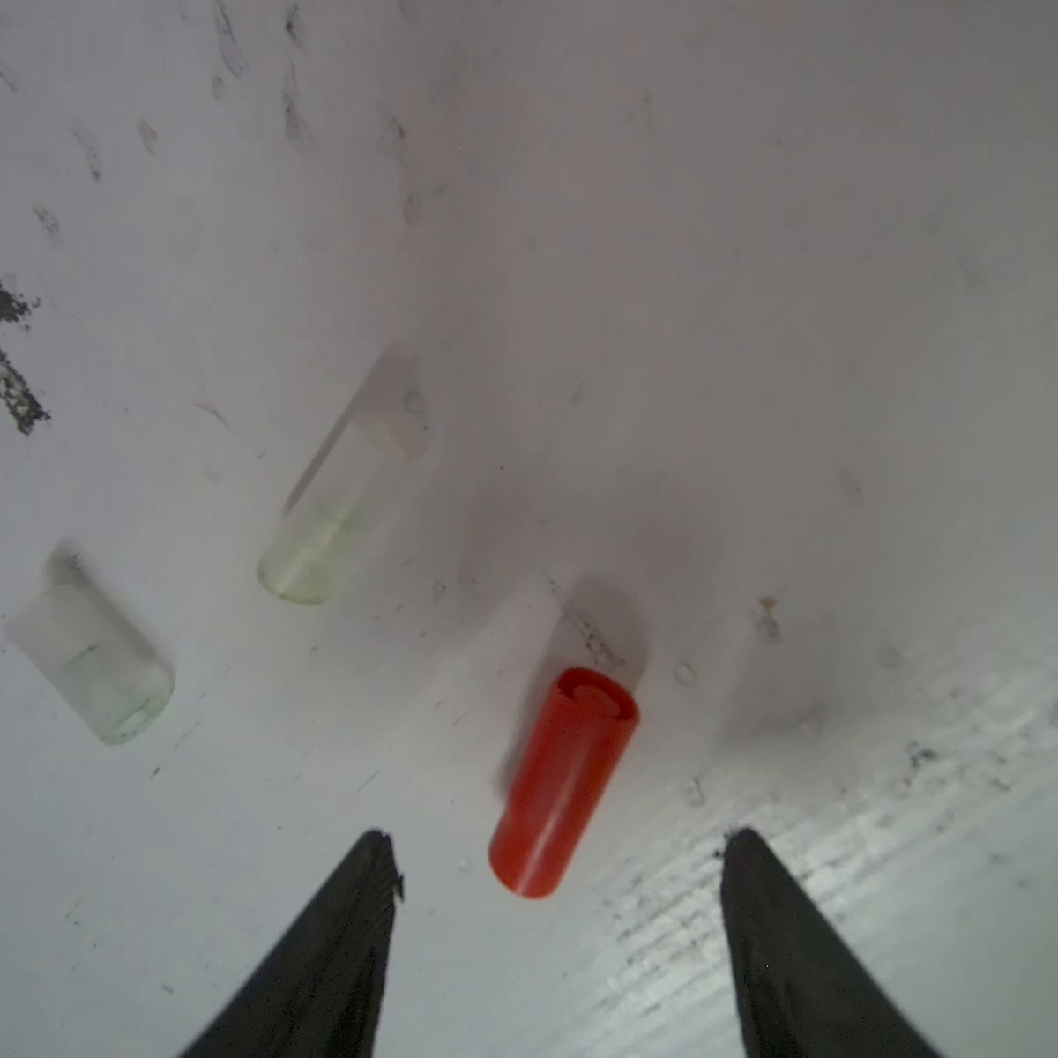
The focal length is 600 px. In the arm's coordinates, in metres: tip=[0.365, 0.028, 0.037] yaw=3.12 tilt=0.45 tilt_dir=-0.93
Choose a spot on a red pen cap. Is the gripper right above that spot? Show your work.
Red pen cap: at (590, 714)
Spot straight below the gripper: (581, 796)
Error right in the picture ≈ 0.002 m
Error up in the picture ≈ 0.015 m
Picture right, in the arm's axes = (cos(yaw), sin(yaw)) = (cos(3.12), sin(3.12)) = (-1.000, 0.022)
Picture up, in the arm's axes = (-sin(yaw), cos(yaw)) = (-0.022, -1.000)
Move = error right · picture right + error up · picture up = 0.002 · (-1.000, 0.022) + 0.015 · (-0.022, -1.000) = (-0.002, -0.015) m
Goal = tip + move = (0.365, 0.028) + (-0.002, -0.015) = (0.363, 0.013) m
Distance to move = √((-0.002)² + (-0.015)²) = 0.015 m
Lined up (within 0.02 m)? 0.015 < 0.02, so yes
